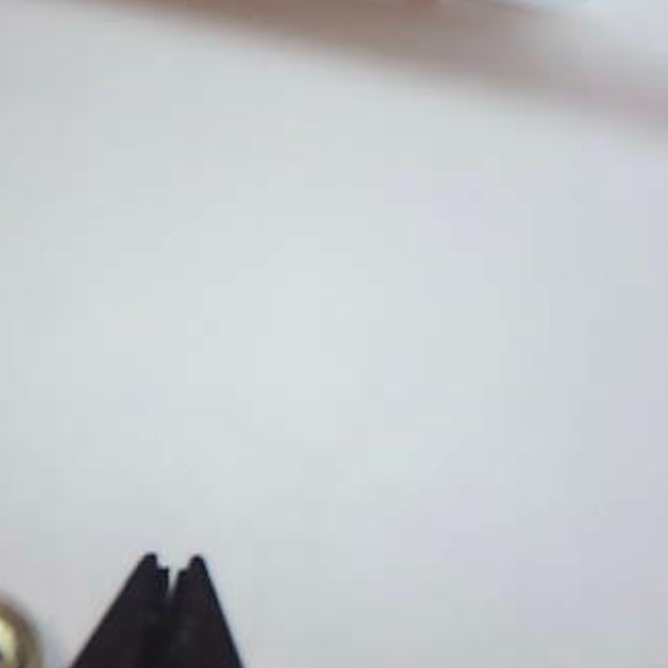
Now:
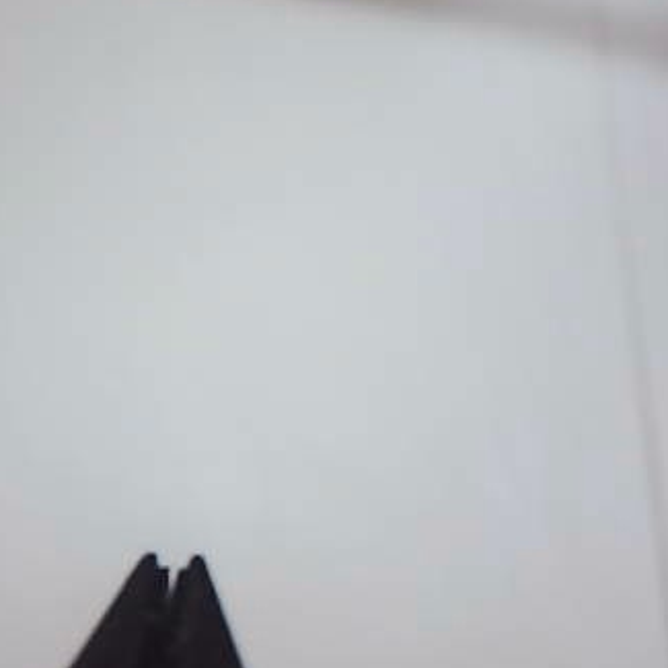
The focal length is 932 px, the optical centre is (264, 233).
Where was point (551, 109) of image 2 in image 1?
[649, 211]
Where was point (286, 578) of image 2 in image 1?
out of view
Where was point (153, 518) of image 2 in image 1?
out of view
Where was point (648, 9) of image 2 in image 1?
out of view
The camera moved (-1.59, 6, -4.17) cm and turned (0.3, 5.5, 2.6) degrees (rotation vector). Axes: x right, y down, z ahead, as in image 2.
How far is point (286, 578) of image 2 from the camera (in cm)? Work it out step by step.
In image 1: out of view, so can't triangulate
Estimated depth ≈ 36.2 cm
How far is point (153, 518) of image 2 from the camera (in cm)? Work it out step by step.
In image 1: out of view, so can't triangulate
Estimated depth ≈ 37.2 cm
